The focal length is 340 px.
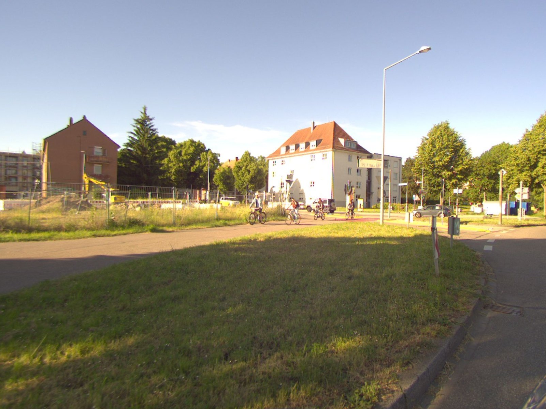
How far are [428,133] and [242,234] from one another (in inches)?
1552

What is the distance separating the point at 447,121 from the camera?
43.1 m

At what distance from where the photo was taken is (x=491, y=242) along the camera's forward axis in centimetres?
1211

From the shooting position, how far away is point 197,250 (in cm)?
947

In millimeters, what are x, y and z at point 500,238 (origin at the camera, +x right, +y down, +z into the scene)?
(9510, 1374, 13705)

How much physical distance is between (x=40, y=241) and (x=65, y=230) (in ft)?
7.78

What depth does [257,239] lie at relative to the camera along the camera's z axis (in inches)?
469

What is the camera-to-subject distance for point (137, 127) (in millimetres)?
67524

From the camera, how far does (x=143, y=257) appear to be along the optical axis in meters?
8.44

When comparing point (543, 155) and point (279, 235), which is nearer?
point (279, 235)

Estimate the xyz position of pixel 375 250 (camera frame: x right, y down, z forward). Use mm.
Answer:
(2821, 1196, 9157)

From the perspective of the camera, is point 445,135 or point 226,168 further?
point 226,168

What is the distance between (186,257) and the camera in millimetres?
8202

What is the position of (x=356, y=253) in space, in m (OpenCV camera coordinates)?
(2.20, 1.23, 8.78)

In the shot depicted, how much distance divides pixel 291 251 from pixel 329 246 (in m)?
1.25

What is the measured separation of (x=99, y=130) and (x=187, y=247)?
175ft

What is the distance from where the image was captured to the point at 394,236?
1295cm

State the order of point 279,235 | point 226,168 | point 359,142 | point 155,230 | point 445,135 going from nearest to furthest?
1. point 279,235
2. point 155,230
3. point 445,135
4. point 359,142
5. point 226,168

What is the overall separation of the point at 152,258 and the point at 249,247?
9.74 ft

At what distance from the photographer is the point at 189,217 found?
18.6 meters

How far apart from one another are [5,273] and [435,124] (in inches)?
1877

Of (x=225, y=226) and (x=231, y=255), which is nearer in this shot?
(x=231, y=255)

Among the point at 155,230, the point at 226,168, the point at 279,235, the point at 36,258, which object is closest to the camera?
the point at 36,258
